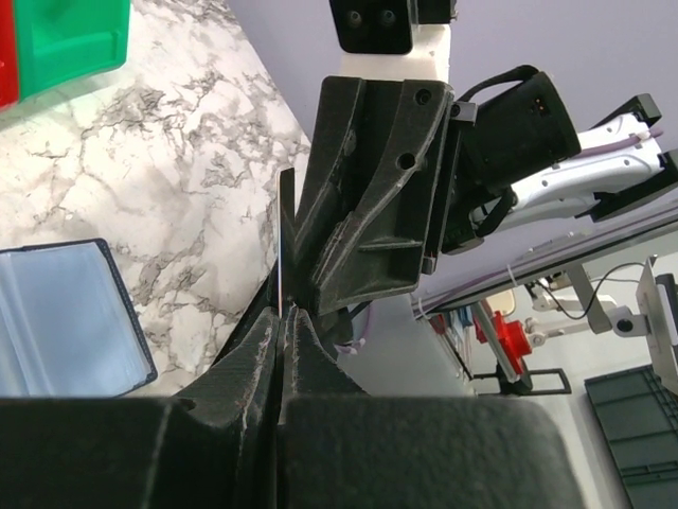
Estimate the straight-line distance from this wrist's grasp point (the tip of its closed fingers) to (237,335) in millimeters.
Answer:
272

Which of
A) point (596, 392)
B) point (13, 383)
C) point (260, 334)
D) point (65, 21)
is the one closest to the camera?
point (260, 334)

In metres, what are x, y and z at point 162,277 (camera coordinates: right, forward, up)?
(-0.137, 0.347, -0.018)

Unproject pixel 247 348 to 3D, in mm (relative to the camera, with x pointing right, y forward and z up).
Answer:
(-21, 103, -21)

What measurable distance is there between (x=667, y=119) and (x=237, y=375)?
2.533 ft

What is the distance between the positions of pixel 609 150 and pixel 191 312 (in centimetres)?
38.9

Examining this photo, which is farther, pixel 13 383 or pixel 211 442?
pixel 13 383

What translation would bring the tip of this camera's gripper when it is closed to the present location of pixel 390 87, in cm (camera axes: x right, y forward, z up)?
(4.3, 8.4, 10.4)

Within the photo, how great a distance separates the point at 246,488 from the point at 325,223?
0.160 meters

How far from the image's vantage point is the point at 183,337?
0.343m

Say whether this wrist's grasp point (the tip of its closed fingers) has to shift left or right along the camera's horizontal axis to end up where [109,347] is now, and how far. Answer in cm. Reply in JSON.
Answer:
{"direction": "left", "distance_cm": 12.3}

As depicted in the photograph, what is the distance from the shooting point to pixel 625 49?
630mm

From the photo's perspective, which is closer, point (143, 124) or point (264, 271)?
point (143, 124)

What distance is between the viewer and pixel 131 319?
29.6 cm

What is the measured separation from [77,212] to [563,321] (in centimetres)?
139.1

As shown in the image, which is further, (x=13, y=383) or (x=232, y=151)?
(x=232, y=151)

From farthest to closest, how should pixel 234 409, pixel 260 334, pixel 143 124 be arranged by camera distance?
pixel 143 124, pixel 260 334, pixel 234 409

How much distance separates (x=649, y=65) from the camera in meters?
0.633

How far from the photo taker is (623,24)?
61.7 centimetres

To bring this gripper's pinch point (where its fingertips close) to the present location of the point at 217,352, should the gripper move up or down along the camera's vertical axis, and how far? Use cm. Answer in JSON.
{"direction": "down", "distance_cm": 6.0}

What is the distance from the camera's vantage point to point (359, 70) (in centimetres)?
24.6

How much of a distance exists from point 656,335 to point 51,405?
911 millimetres

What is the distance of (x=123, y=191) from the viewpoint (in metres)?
0.345

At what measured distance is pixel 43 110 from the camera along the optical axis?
1.006 feet

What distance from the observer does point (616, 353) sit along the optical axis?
2664 millimetres

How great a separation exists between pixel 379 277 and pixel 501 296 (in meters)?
1.432

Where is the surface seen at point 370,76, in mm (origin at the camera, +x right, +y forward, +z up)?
(16, 243, 93)
